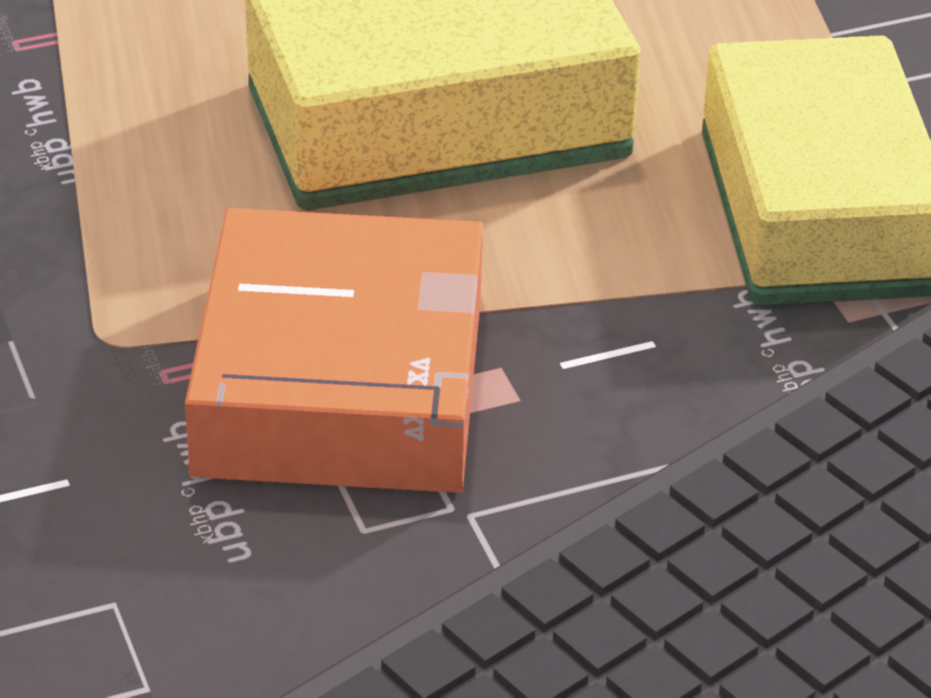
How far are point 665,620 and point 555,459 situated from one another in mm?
81

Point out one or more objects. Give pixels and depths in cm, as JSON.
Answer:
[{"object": "sponge", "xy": [437, 91], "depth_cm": 81.4}]

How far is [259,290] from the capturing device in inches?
29.85

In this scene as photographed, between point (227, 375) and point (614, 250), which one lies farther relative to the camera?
point (614, 250)

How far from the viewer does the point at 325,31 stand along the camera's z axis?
2.719ft

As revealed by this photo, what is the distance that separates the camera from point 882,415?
0.742 metres

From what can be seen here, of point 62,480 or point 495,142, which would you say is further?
point 495,142

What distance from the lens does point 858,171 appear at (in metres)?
0.794

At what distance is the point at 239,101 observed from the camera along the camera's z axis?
0.870 meters

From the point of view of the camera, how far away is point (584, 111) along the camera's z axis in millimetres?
834

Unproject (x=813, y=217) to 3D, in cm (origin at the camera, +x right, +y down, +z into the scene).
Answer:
(9.6, -3.6, 78.0)

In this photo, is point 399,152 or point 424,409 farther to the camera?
point 399,152

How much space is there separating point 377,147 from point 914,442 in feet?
0.610

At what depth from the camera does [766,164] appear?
0.796 metres

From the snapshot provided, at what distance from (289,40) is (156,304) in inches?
3.56

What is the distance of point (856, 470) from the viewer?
72.5cm

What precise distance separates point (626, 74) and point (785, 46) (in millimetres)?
50

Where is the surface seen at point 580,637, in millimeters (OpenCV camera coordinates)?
(28, 69, 679)
